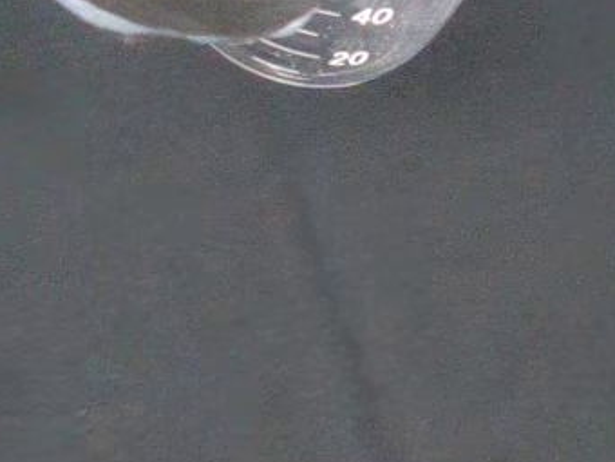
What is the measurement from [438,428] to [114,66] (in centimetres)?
12.7

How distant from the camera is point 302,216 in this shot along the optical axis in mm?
289

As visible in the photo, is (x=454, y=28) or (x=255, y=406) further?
(x=454, y=28)

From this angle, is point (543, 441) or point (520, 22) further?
point (520, 22)

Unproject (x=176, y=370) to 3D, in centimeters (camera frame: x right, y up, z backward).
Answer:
(-3.1, -3.3, -26.4)

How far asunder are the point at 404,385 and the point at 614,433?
0.058m

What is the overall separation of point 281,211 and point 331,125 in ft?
0.099

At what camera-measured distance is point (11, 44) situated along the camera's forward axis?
11.45 inches

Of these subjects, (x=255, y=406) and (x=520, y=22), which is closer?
(x=255, y=406)

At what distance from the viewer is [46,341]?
0.259m

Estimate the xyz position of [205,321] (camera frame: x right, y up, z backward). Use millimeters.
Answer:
(-25, -22, -271)

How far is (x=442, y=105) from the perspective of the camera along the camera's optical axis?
0.314 meters

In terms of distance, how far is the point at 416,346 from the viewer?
28.0 cm

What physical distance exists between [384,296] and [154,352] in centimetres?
6.1

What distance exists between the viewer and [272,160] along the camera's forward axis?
0.294 meters

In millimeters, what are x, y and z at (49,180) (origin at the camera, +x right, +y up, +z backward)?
(-64, 13, -277)

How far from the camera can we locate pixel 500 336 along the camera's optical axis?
287 millimetres

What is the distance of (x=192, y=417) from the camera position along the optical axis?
0.260m

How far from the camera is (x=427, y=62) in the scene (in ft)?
1.048

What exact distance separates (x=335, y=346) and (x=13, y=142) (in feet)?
0.313
